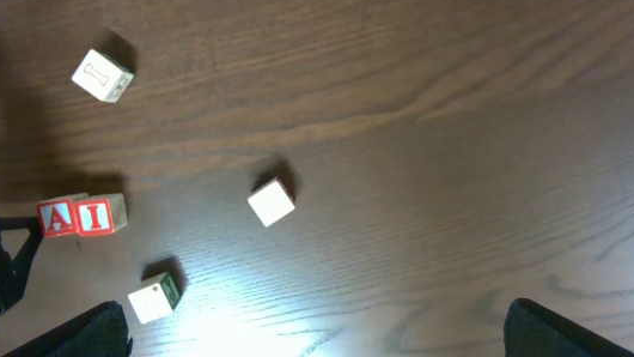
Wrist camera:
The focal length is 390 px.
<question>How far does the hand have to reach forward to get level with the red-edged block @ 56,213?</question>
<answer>The red-edged block @ 56,213: 8.3 in.</answer>
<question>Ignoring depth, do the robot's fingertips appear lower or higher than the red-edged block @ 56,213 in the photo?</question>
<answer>In the photo, the robot's fingertips appear lower than the red-edged block @ 56,213.</answer>
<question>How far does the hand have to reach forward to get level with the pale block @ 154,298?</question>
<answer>The pale block @ 154,298: 7.7 in.</answer>
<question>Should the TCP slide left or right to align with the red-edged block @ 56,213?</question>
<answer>Pretty sure it's left.</answer>
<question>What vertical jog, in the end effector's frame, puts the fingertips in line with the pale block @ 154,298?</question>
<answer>The up/down offset of the pale block @ 154,298 from the tool axis, in the end effector's frame, is 6.3 in down.</answer>
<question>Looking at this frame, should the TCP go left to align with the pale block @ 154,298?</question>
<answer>Yes</answer>
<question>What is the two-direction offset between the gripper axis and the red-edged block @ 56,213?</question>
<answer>Move 8.4 in to the left and 3.3 in down.</answer>
